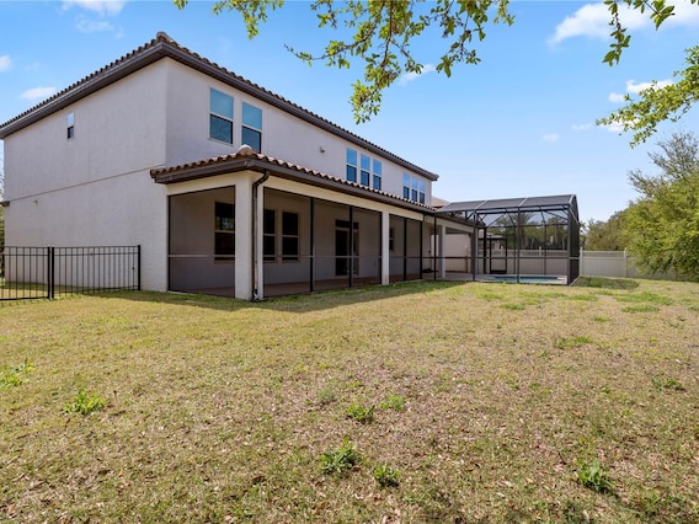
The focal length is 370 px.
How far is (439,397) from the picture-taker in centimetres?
292

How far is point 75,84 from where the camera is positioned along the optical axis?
36.3 ft

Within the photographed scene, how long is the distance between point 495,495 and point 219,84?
11295 millimetres

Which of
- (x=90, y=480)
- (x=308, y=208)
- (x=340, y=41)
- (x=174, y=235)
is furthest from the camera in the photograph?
(x=308, y=208)

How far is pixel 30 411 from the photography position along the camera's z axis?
266 cm

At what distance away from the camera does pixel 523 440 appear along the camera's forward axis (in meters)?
2.27

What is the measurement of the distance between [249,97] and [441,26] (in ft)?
31.4

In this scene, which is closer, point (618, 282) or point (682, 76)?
point (682, 76)

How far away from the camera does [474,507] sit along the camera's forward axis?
67.3 inches

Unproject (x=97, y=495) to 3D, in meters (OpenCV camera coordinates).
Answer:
(-1.21, 1.12, 1.80)

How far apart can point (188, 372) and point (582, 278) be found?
18.4 metres

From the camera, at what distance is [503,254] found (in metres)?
21.1

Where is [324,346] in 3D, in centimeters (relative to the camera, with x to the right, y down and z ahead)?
(-30, 101, 441)

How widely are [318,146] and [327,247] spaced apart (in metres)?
3.92

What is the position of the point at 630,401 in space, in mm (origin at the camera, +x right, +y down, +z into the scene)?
(2227, 1105, 2838)

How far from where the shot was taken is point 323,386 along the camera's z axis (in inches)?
124

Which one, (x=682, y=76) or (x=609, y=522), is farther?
(x=682, y=76)

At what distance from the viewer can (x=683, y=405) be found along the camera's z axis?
277cm

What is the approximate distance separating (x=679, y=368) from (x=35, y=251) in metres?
17.8

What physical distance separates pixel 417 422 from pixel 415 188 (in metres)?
19.7

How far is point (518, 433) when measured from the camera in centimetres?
236

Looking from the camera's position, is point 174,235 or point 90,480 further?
point 174,235

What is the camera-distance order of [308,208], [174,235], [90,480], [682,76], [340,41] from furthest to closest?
[308,208] > [174,235] > [682,76] > [340,41] > [90,480]
